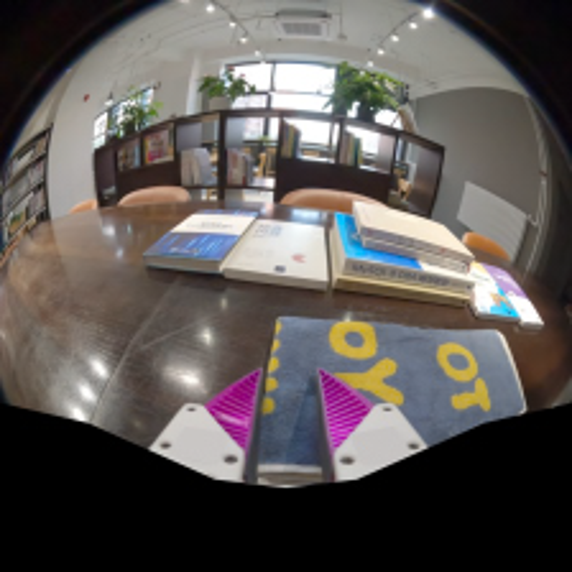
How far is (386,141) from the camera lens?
4.036ft

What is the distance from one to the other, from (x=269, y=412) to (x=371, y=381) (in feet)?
0.312

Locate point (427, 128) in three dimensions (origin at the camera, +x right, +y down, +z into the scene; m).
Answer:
(3.169, -3.508, 3.224)

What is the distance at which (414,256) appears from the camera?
0.313m

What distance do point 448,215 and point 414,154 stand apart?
7.151ft

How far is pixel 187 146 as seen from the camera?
55.86 inches

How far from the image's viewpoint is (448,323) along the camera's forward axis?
0.897ft

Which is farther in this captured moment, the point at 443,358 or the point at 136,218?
the point at 136,218

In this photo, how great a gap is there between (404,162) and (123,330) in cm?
631.6

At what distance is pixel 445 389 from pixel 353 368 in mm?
108

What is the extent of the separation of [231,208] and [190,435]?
0.610 metres

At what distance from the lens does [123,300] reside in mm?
264

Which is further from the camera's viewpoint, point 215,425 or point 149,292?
point 149,292

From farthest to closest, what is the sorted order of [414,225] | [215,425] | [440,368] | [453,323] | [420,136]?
[420,136]
[414,225]
[453,323]
[440,368]
[215,425]

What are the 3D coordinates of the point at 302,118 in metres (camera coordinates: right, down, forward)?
(0.112, -1.160, 1.233)

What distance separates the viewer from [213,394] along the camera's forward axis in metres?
0.179

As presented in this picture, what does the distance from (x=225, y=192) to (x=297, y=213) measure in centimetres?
112.9

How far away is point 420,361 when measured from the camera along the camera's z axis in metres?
0.196

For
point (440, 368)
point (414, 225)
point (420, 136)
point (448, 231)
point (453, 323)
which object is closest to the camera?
point (440, 368)

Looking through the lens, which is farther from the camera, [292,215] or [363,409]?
[292,215]

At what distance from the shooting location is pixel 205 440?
0.070 m

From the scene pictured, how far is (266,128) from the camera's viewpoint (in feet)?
15.294

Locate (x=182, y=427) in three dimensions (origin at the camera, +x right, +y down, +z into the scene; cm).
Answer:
(-4.6, 6.3, 7.6)
